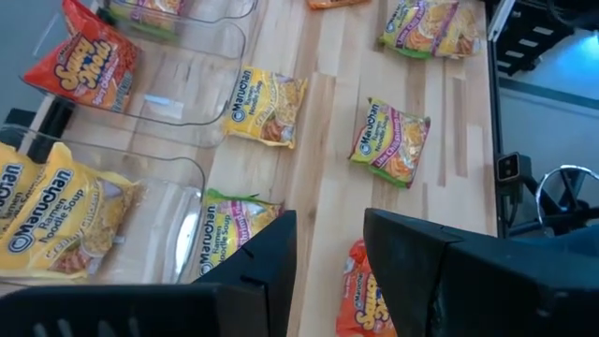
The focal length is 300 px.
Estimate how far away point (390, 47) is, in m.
0.610
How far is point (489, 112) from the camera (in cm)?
60.4
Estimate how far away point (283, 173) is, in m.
0.492
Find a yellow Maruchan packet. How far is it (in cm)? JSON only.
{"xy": [57, 240], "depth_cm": 34.2}
